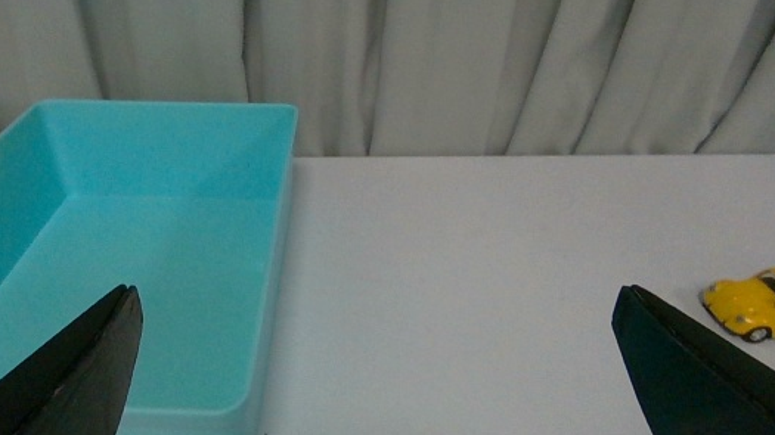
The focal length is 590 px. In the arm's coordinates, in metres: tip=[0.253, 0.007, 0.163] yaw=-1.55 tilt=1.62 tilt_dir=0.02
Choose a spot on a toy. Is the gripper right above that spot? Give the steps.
Toy: pixel (750, 305)
Spot straight below the gripper: below the image
Gap right in the image ≈ 0.308 m
Gap up in the image ≈ 0.242 m
Image right, in the arm's axes = (cos(yaw), sin(yaw)) = (cos(-1.55), sin(-1.55)) = (0.021, -1.000)
Image up, in the arm's axes = (-sin(yaw), cos(yaw)) = (1.000, 0.021)
Move = gap right · image right + gap up · image up = 0.308 · (0.021, -1.000) + 0.242 · (1.000, 0.021) = (0.248, -0.303) m
Goal = tip + move = (0.253, 0.007) + (0.248, -0.303) = (0.501, -0.296) m
Length of the move = √(0.248² + (-0.303)²) = 0.392 m
Lined up (within 0.02 m)? 0.392 ≥ 0.02, so no
